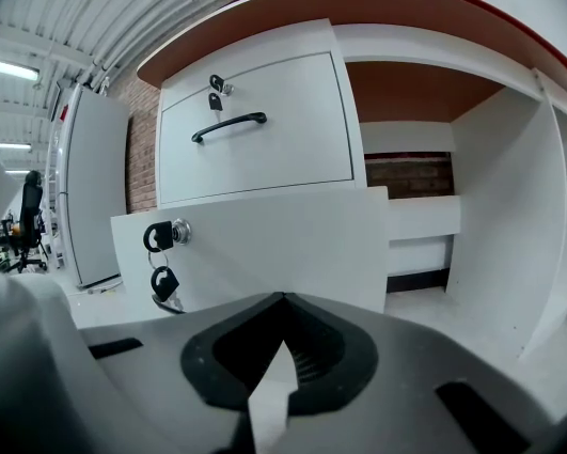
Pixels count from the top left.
### Let me know the depth of point (x=257, y=246).
about 118 mm

### How far apart are point (x=229, y=219) and point (x=190, y=308) in real space, point to point?
about 102 mm

### Say which is more distant from the camera: point (x=210, y=150) or point (x=382, y=296).
point (x=210, y=150)

### Depth to point (x=318, y=103), please.
about 155 mm

### What's the camera-distance offset of point (x=250, y=76) beyond point (x=190, y=308)?
about 29 mm

